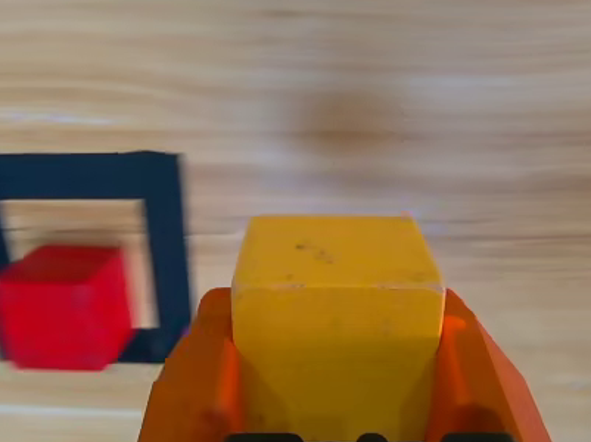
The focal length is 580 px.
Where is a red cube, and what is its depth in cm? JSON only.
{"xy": [55, 305], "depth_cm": 22.1}
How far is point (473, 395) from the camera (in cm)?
10.4
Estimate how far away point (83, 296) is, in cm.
21.8
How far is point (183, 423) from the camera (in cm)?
9.9
